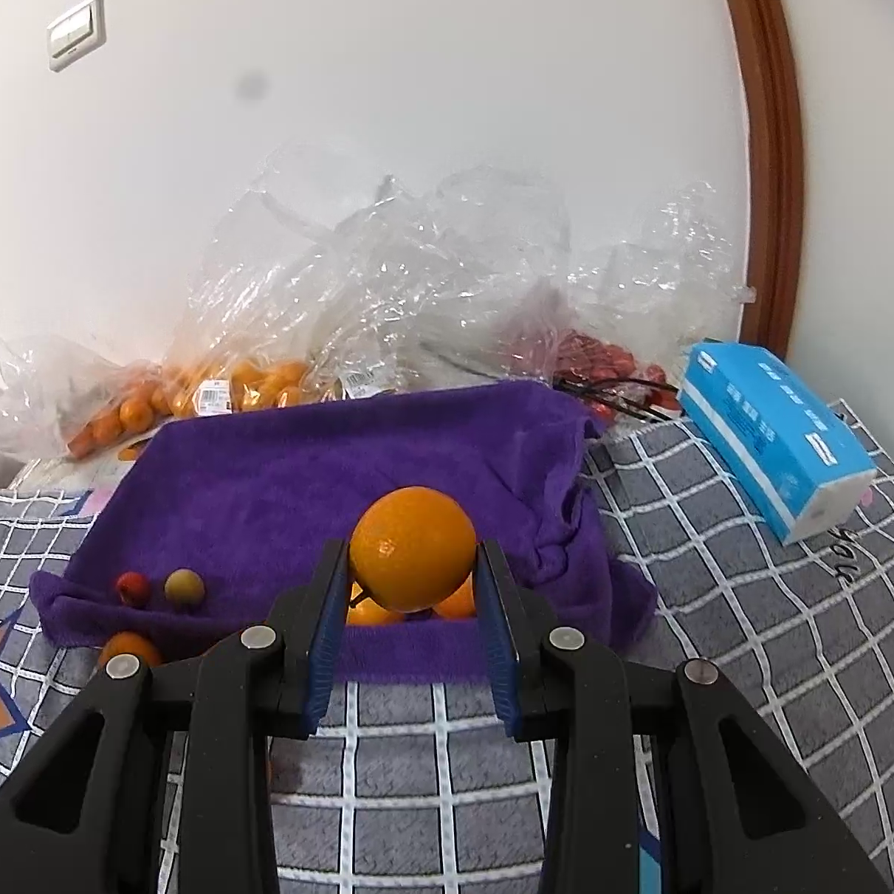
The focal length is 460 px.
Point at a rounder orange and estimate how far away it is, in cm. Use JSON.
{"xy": [413, 545], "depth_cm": 10.5}
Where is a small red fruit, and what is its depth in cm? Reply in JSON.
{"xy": [131, 585], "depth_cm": 23.6}
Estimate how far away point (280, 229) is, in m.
0.355
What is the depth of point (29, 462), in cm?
42.9
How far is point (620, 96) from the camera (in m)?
0.341
